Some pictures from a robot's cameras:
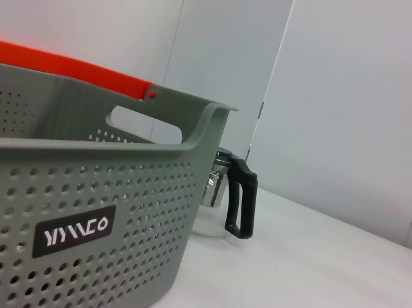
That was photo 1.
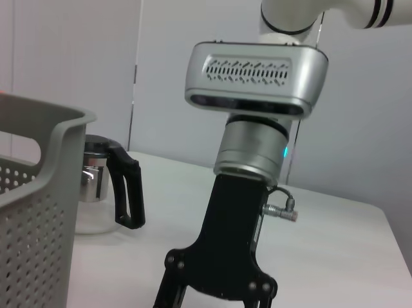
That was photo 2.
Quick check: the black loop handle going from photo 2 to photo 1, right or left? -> right
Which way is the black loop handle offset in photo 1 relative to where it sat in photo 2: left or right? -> right
